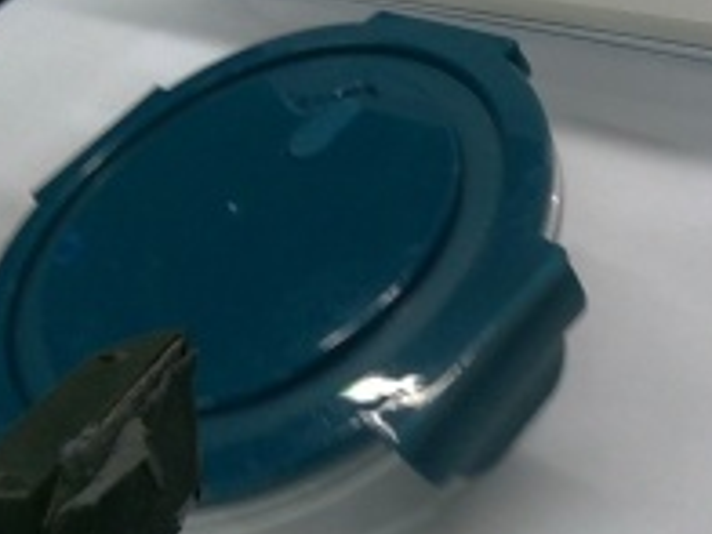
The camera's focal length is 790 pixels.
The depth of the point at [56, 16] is 50.1 cm.
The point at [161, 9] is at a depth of 45.5 cm.
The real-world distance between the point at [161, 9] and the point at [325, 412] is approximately 36.8 cm.
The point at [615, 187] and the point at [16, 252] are 17.4 cm apart.
